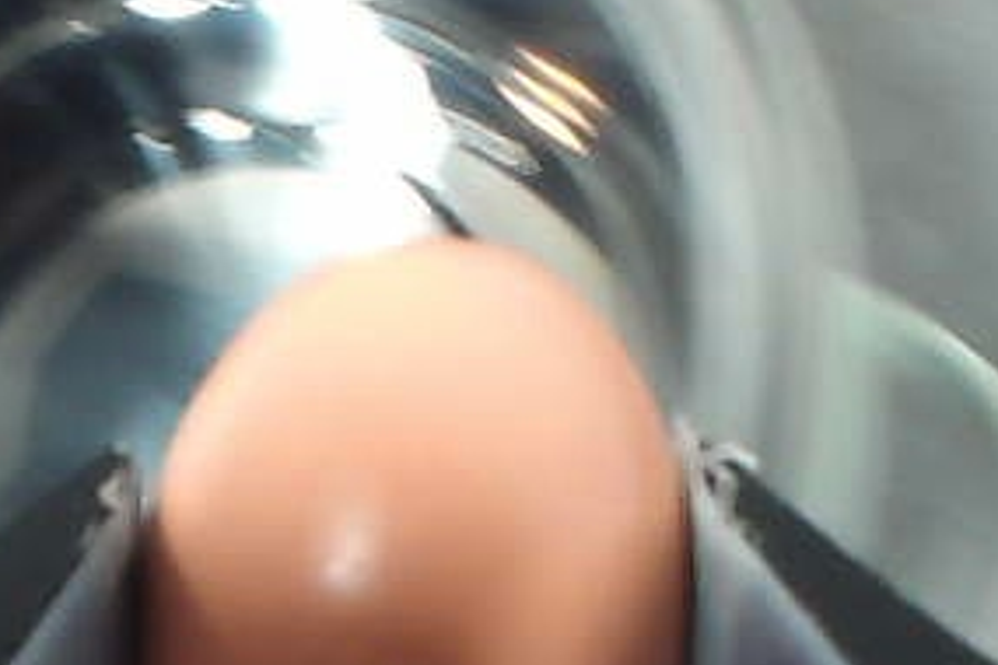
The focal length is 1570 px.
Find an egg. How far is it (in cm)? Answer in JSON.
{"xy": [414, 610], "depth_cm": 10.5}
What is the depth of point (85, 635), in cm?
10.6
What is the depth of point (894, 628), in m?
0.100
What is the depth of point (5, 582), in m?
0.102
